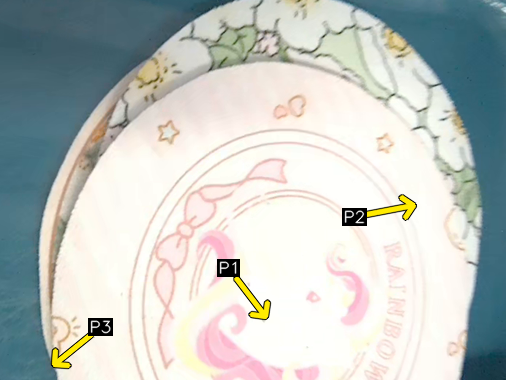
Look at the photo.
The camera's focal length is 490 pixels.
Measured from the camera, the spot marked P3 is 7.0 inches away.
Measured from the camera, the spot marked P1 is 7.8 inches away.
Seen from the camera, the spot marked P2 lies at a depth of 8.7 inches.
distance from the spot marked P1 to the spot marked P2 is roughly 3.1 inches
